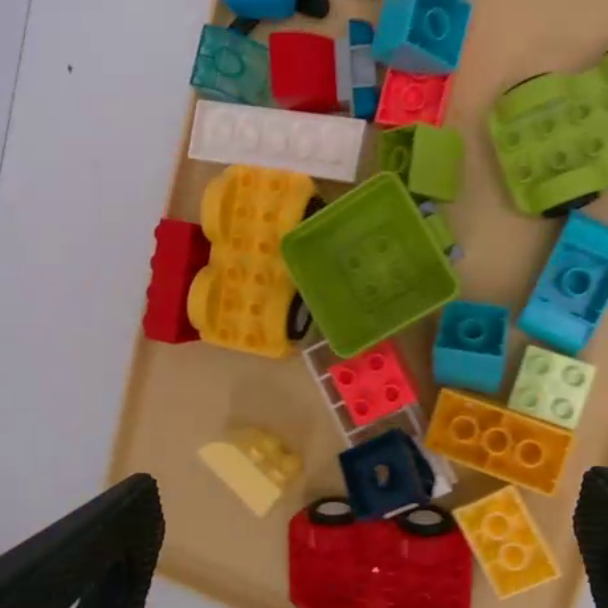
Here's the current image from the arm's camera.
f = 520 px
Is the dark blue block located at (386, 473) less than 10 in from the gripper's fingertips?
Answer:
Yep.
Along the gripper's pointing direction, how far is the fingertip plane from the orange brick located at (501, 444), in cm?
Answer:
About 12.4 cm.
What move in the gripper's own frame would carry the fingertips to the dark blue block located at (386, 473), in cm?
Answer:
Right 0.8 cm / down 10.8 cm / forward 12.0 cm.
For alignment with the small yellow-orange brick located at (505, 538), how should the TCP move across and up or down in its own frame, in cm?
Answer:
Right 6.6 cm / down 13.5 cm.
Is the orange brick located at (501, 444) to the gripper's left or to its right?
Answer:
Right.
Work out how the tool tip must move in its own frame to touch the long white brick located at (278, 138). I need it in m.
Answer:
Left 0.048 m / up 0.035 m / forward 0.219 m.
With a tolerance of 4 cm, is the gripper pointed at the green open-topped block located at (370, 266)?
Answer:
Yep.
